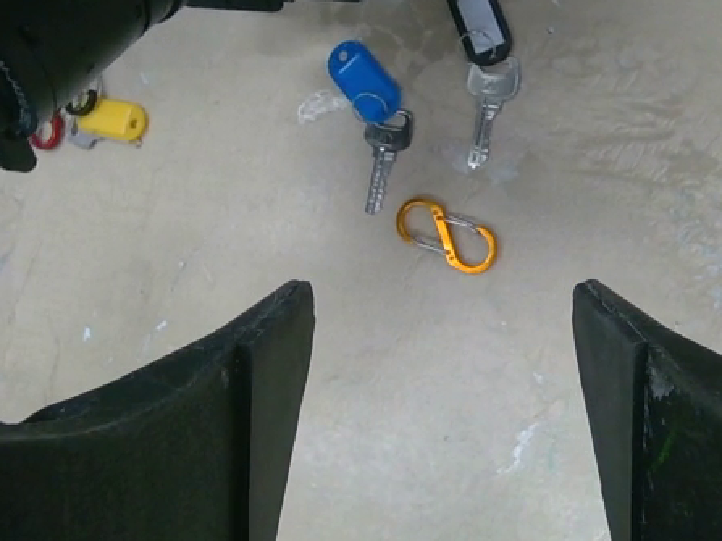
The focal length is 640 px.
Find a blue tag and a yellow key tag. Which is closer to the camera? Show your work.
Blue tag: pixel (373, 92), depth ~ 30.6 cm
Yellow key tag: pixel (115, 120), depth ~ 36.0 cm
Depths: 30.6 < 36.0
Closer: blue tag
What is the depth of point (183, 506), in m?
0.077
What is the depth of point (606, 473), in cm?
12.0
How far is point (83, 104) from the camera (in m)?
0.368
